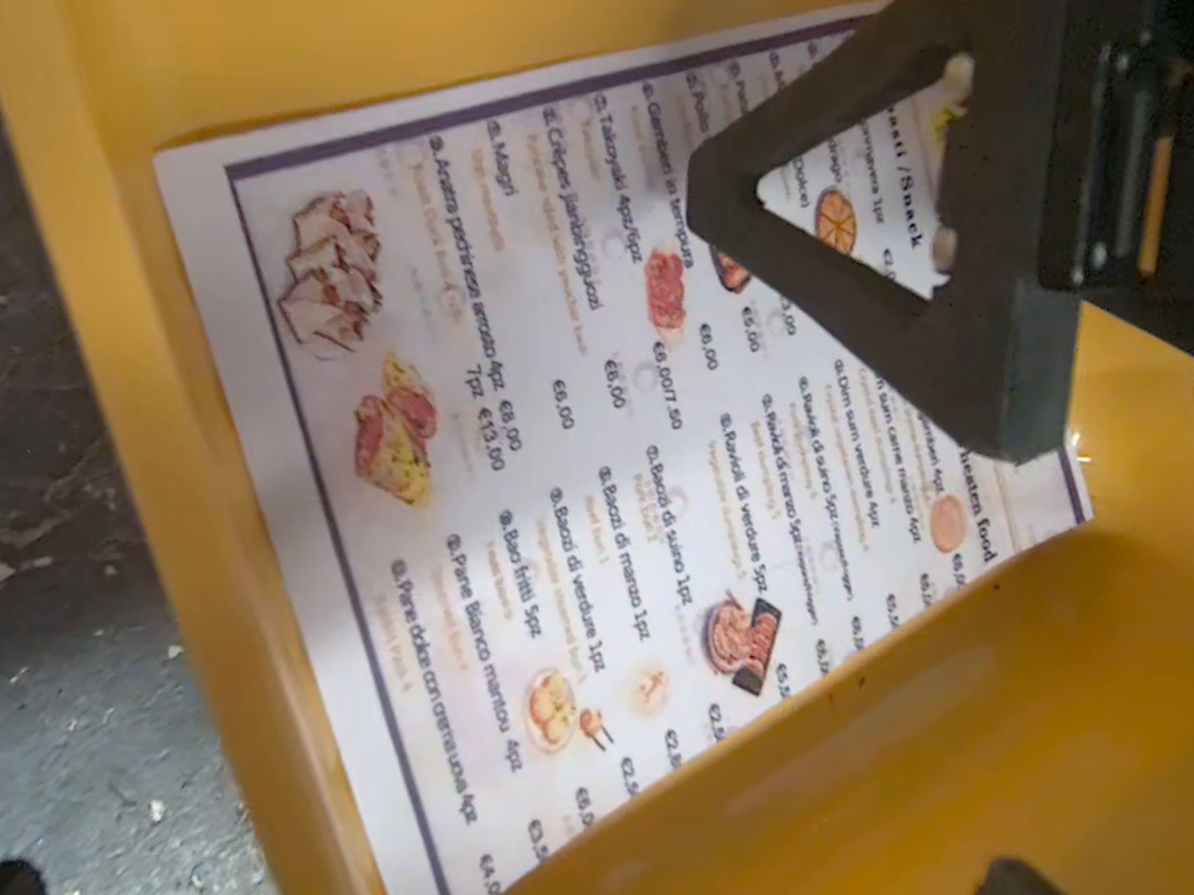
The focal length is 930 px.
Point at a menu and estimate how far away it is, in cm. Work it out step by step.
Position in the image: (602, 495)
Edge pixels: (535, 72), (746, 723)
Span in pixels = √((746 - 535)² + (723 - 72)²) = 684 px
Real span ≈ 13.7 cm
Depth = focal length · real span / span in pixels = 930 · 13.7 / 684 = 18.6 cm
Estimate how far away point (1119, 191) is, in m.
0.115
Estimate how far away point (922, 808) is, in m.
0.204
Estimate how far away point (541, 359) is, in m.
0.186
